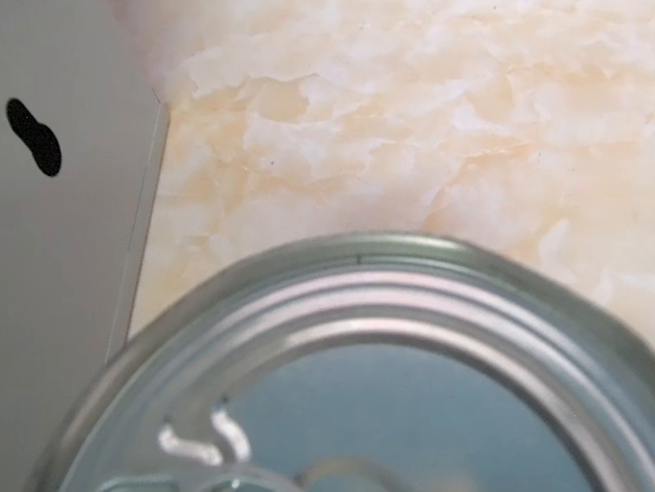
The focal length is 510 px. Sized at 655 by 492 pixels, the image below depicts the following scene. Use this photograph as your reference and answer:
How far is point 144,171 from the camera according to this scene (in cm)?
22.5

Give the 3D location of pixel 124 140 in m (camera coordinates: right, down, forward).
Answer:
(-0.079, -0.038, 0.212)

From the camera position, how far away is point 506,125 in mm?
225

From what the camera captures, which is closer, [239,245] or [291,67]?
[239,245]

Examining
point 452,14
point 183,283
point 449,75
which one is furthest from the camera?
point 452,14

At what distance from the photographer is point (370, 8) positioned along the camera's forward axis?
277mm

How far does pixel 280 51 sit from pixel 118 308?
0.478 ft

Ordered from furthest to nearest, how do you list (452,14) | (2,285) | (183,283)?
(452,14) > (183,283) > (2,285)

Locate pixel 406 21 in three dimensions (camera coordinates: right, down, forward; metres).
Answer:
(0.041, -0.105, 0.268)

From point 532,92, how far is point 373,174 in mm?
81

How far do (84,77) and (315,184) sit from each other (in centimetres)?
9.1

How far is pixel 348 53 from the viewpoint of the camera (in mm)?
263

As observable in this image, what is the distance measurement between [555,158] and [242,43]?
0.164 m

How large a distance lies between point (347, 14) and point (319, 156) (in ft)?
0.288

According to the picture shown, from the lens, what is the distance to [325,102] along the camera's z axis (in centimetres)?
24.8

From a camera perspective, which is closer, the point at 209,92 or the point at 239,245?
the point at 239,245

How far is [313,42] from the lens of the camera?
10.63 inches

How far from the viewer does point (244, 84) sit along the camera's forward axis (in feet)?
0.859

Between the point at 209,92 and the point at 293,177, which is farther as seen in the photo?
the point at 209,92

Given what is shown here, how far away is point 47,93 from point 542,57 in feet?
0.668

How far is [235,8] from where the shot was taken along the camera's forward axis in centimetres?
29.3

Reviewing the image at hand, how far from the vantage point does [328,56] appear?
263 mm

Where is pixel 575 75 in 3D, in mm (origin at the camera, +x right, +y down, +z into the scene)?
(113, -72, 234)
